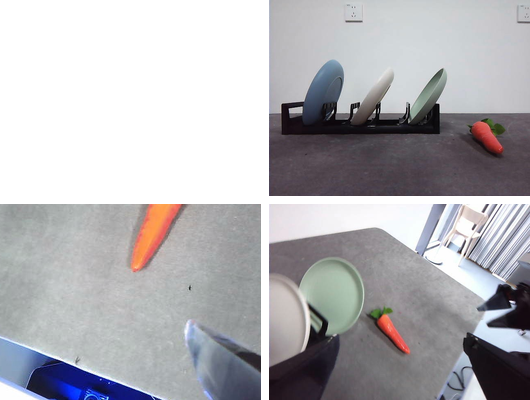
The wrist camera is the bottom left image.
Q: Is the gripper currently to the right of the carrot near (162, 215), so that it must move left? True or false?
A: False.
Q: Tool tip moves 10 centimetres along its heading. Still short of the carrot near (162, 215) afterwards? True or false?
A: True.
